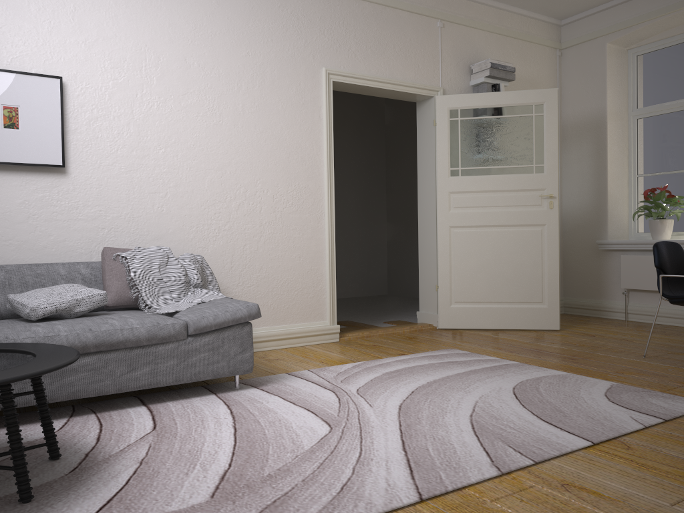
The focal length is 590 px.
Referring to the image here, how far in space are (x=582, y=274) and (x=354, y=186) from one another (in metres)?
3.88

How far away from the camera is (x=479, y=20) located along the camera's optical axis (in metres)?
5.83

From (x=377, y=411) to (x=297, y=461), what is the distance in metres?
0.72

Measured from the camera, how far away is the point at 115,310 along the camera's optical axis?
12.3 feet

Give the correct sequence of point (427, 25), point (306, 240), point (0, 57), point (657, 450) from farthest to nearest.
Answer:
point (427, 25) > point (306, 240) > point (0, 57) > point (657, 450)

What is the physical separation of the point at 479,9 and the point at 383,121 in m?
3.59

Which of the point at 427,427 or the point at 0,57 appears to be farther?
the point at 0,57

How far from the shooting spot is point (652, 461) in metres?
2.20

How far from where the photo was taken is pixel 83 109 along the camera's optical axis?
389cm

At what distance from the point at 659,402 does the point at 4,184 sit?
3.94 metres

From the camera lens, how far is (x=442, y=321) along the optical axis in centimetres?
551

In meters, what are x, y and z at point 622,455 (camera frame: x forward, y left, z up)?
(2.27, -0.99, -0.76)

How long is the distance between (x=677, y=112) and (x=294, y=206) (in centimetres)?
397

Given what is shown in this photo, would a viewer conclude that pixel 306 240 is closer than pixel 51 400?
No

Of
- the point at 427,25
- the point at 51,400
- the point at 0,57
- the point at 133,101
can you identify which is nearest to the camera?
the point at 51,400

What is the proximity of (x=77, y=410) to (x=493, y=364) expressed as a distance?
97.7 inches

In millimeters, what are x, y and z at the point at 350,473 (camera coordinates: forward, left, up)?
(2108, 54, -772)

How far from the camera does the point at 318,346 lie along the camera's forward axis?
477 cm

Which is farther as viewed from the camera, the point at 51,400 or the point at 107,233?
the point at 107,233

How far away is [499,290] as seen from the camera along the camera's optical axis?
541 cm

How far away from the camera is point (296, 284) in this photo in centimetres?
477

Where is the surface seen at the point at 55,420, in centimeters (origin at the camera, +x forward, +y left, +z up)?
(282, 148, -78)

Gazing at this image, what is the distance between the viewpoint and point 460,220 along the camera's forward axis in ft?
17.9
